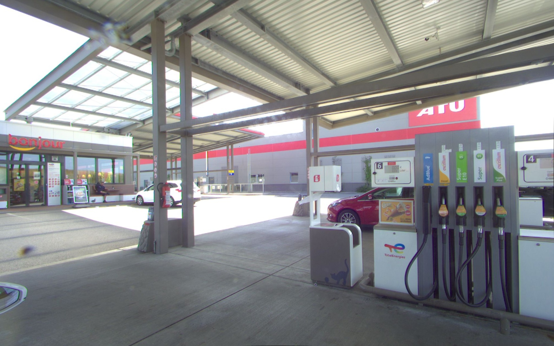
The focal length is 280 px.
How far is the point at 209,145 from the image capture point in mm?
33474

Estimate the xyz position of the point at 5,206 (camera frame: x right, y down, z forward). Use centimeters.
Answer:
(-1359, 134, 1417)

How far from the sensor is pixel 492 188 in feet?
9.77

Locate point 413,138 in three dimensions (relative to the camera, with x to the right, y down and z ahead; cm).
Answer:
(1331, -374, 2776)

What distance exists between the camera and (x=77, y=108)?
48.9ft

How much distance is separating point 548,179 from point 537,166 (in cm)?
15

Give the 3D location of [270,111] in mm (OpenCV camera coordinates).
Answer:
(-105, -980, 4304)

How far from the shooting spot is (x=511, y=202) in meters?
2.91

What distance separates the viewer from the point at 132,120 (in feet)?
57.2

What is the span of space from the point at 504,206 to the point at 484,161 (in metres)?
0.48

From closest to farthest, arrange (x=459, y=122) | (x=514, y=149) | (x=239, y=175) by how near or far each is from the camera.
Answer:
(x=514, y=149) < (x=459, y=122) < (x=239, y=175)

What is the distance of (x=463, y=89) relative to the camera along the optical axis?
11.7 ft

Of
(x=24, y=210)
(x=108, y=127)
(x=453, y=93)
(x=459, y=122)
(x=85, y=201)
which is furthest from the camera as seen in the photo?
(x=459, y=122)

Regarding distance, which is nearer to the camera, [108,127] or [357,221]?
[357,221]

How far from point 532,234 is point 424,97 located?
194 cm

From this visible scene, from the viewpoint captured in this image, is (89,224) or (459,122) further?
(459,122)

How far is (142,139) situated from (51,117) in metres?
11.6

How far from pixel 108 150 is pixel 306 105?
1874 centimetres

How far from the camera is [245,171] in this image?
39.2 meters

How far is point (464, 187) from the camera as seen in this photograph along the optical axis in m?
3.10

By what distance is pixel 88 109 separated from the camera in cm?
1795

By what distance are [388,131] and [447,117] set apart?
525 centimetres
